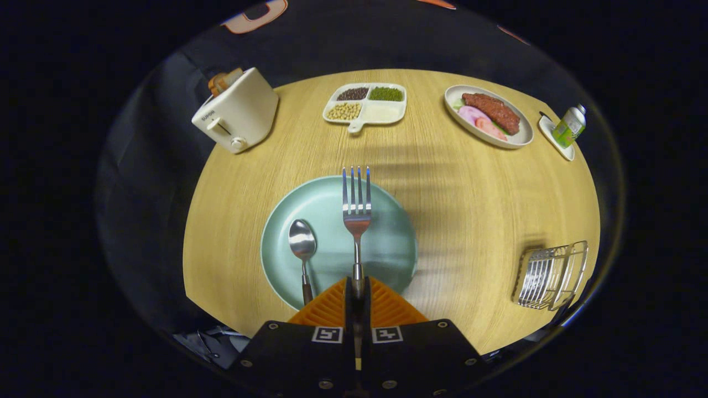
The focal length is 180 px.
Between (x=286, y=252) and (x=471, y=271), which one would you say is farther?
(x=286, y=252)

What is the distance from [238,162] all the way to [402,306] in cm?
46.1

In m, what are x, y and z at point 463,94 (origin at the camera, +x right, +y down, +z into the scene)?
(0.233, -0.286, 0.275)

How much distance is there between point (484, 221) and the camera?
219 millimetres

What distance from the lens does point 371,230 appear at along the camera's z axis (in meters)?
0.24

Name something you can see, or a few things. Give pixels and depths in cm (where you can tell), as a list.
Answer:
- wire cutlery holder (550,275)
- tray (566,152)
- steel spoon (302,243): 23.9 cm
- cream toaster (237,110): 24.9 cm
- pale green plate (387,221): 23.6 cm
- round wooden table (470,193): 23.6 cm

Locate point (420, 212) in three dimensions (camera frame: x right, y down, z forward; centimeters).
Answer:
(8.6, 1.0, 24.7)

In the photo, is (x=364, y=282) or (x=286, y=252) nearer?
(x=364, y=282)

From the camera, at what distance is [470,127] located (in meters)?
0.25

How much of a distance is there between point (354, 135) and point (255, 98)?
266 mm

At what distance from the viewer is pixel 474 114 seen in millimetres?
261

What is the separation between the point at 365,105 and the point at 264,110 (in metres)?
0.24

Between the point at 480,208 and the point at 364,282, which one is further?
the point at 480,208

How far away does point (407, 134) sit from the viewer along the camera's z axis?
0.29 m

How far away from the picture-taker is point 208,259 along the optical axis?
11.31 inches

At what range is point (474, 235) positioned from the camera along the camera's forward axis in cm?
21.7

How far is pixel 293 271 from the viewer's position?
0.778ft

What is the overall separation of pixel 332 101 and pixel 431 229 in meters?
0.37
